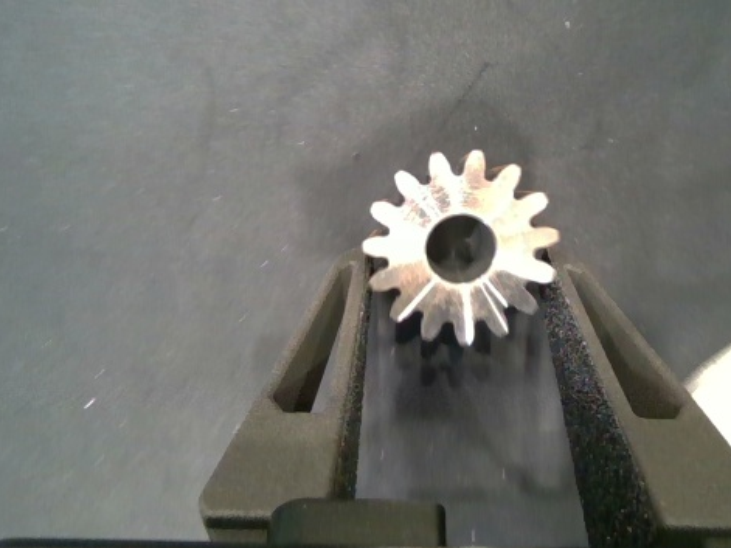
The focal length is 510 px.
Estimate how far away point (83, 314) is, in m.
0.139
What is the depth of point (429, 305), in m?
0.116
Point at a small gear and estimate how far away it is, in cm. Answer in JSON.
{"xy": [463, 256], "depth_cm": 12.6}
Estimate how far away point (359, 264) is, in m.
0.114
